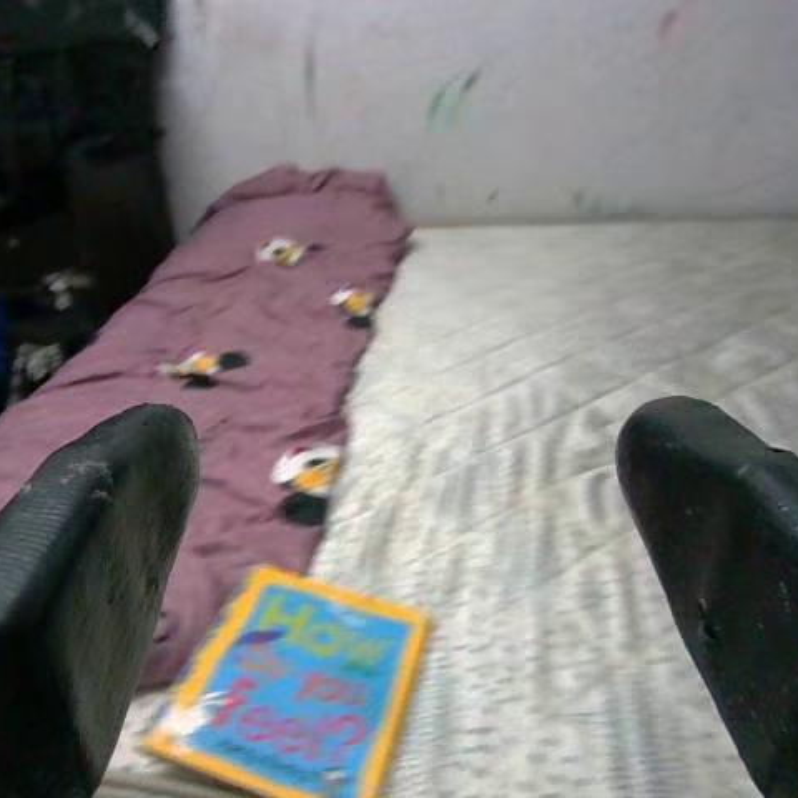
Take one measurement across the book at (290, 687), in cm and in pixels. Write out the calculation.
Real size ≈ 16.3 cm
Opposite edges: (194, 658), (399, 721)
Size in pixels = √((399 - 194)² + (721 - 658)²) = 214 px
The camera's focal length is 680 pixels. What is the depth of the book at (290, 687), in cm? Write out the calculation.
Depth = focal length · real size / size in pixels = 680 · 16.3 / 214 = 51.8 cm
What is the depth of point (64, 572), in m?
0.06
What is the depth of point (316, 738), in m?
0.47
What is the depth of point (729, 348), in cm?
93.1
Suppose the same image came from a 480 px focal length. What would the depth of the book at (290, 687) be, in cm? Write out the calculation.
Depth = focal length · real size / size in pixels = 480 · 16.3 / 214 = 36.6 cm
